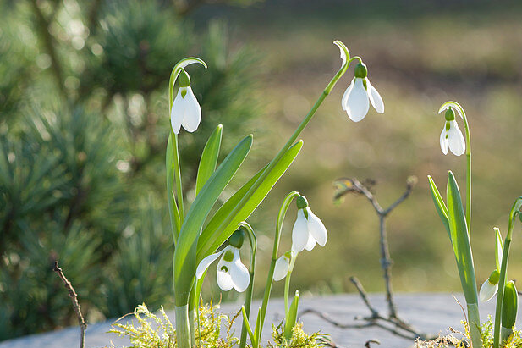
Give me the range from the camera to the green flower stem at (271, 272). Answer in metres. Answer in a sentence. Seen from the camera, the green flower stem at (271, 272) lies at a depth of 0.600 m.
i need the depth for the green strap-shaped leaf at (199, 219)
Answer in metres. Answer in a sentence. In this image, the depth of the green strap-shaped leaf at (199, 219) is roughly 0.589 m.
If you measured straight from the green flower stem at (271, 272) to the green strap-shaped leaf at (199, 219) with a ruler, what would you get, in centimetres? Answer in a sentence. Between the green flower stem at (271, 272) and the green strap-shaped leaf at (199, 219), the distance is 4.1 cm.
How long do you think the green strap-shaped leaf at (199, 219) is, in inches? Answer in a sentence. End to end, the green strap-shaped leaf at (199, 219) spans about 3.3 in.
